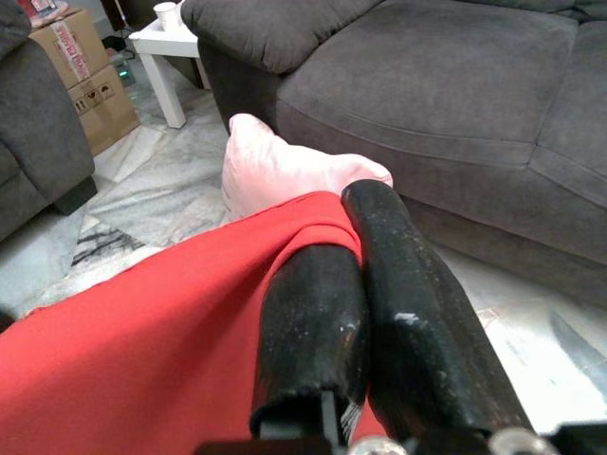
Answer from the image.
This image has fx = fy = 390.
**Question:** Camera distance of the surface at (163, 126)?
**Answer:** Approx. 140.2 cm.

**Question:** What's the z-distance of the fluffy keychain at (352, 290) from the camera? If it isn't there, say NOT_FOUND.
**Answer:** NOT_FOUND

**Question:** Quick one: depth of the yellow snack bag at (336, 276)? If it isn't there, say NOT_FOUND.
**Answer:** NOT_FOUND

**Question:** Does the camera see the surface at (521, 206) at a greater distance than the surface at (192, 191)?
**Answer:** No.

